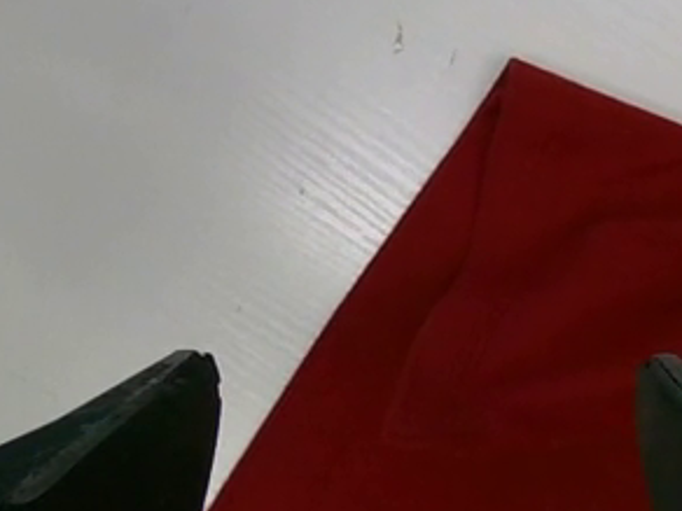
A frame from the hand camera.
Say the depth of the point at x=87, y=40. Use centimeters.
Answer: Somewhere near 32.9 centimeters.
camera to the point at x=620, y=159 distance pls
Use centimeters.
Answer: 29.1 centimeters, roughly.
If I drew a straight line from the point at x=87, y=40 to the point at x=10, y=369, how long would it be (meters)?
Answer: About 0.116 meters apart.
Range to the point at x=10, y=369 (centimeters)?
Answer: Maybe 32.9 centimeters.
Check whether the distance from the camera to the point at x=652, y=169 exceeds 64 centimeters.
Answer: no
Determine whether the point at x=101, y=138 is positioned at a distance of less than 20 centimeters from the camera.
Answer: no
